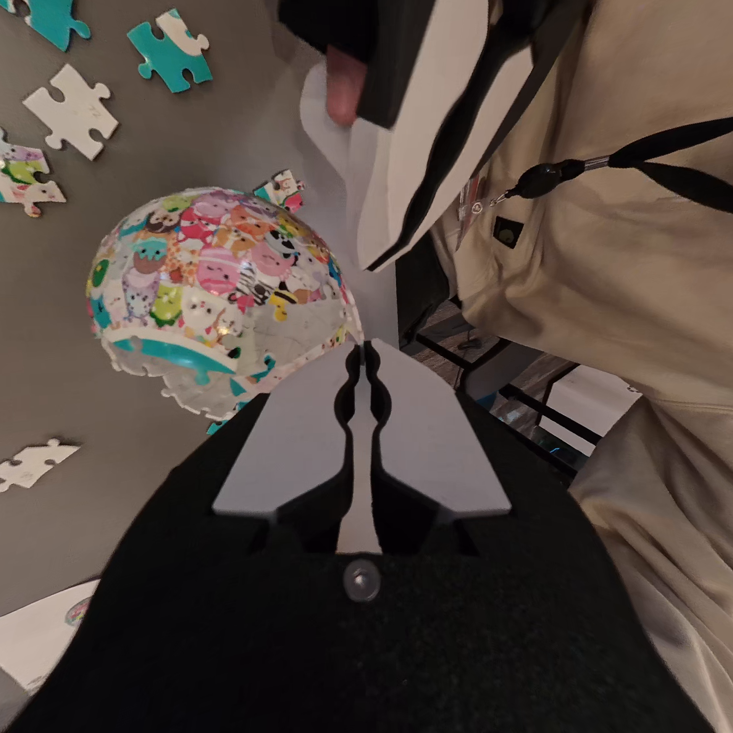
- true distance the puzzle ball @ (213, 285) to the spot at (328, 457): 8.3cm
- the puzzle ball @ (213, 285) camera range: 11.6cm
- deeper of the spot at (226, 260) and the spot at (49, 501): the spot at (49, 501)
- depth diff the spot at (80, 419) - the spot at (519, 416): -233.0cm
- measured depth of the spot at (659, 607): 22.6cm
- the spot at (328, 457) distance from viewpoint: 7.4cm
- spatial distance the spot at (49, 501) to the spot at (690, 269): 53.8cm
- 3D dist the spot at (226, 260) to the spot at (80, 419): 19.4cm
